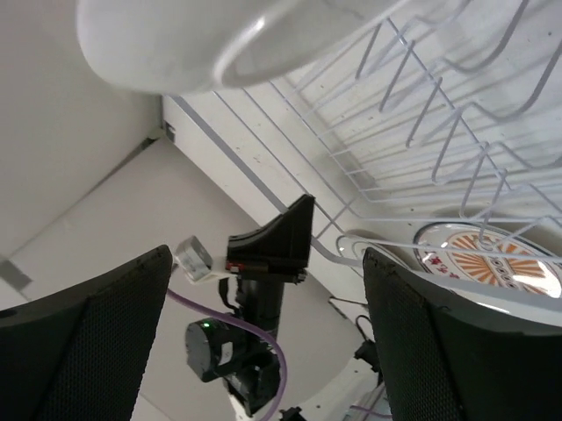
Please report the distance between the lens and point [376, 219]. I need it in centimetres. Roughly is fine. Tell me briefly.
The depth of point [376, 219] is 52 cm.
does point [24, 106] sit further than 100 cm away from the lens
No.
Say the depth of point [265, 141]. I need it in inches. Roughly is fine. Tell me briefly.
The depth of point [265, 141] is 23 in.
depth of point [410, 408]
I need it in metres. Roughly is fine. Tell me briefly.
In camera coordinates, point [410, 408] has a depth of 0.09 m.
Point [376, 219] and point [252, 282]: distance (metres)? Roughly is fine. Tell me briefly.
Measured in 3D, the distance from point [376, 219] to point [252, 282] is 0.22 m.
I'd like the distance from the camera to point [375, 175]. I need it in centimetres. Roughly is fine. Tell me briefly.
The z-distance from the camera to point [375, 175] is 44 cm.
